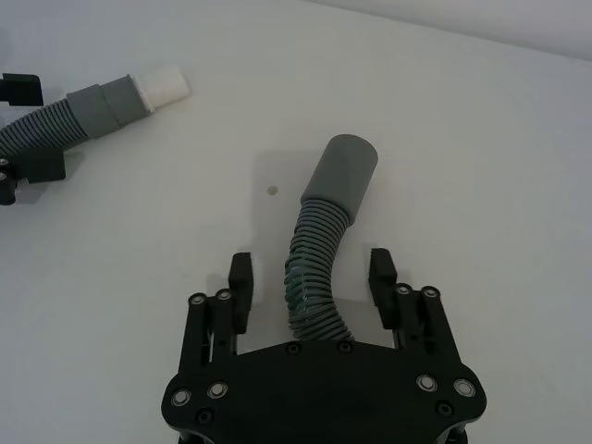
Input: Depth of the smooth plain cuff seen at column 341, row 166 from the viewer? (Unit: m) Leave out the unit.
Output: 0.152
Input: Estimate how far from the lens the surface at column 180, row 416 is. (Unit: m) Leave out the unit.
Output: 0.095
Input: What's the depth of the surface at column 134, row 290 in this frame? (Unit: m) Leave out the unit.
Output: 0.166
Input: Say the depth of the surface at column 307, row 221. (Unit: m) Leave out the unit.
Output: 0.154
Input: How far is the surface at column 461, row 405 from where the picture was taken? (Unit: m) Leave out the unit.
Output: 0.097
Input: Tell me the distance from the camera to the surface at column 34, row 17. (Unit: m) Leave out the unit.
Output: 0.256
